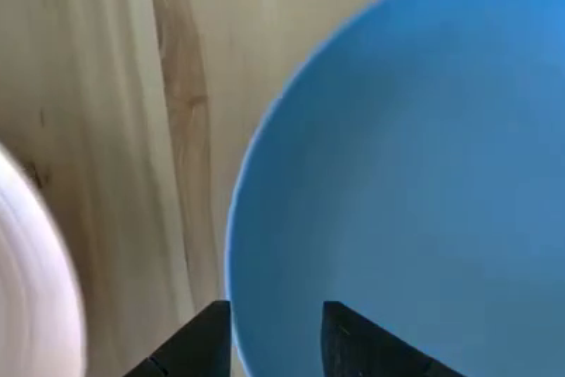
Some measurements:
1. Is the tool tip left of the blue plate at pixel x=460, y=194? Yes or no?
yes
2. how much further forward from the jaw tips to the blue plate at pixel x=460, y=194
About 8.3 cm along the axis.
